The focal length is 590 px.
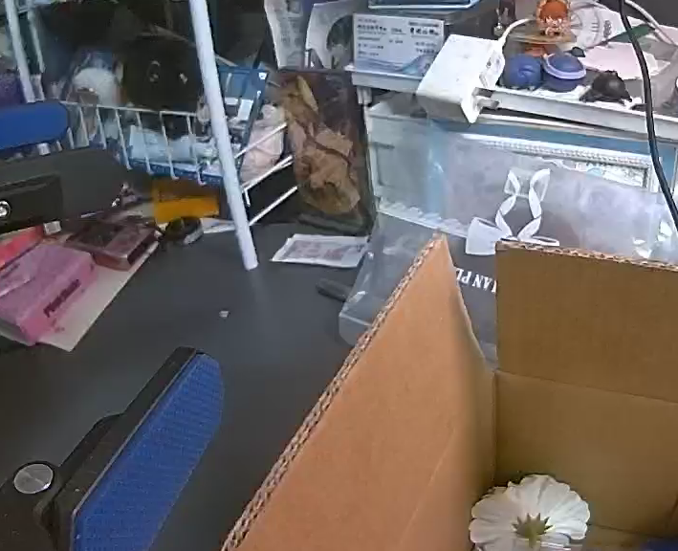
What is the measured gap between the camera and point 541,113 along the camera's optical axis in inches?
15.18

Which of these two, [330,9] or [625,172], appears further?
[330,9]

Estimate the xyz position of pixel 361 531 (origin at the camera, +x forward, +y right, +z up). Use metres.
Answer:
(0.169, 0.004, -0.078)

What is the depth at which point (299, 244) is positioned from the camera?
0.553 metres

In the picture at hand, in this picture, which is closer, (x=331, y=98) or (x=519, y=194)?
(x=519, y=194)

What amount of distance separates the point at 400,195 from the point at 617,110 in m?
0.172

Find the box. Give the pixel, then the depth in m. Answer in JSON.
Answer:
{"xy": [369, 495], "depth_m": 0.171}

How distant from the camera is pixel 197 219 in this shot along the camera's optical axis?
607 mm

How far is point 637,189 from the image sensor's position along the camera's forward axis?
1.168 feet

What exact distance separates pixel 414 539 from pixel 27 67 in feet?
2.192

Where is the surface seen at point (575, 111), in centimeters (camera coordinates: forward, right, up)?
(36.6, 15.9, 11.0)

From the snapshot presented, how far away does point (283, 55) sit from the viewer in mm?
546

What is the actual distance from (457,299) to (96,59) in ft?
1.685

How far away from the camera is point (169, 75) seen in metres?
0.491

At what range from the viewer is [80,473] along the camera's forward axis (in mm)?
79

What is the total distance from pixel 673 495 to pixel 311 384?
249 millimetres

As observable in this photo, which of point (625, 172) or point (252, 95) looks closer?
point (625, 172)

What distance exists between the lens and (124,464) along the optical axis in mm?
83
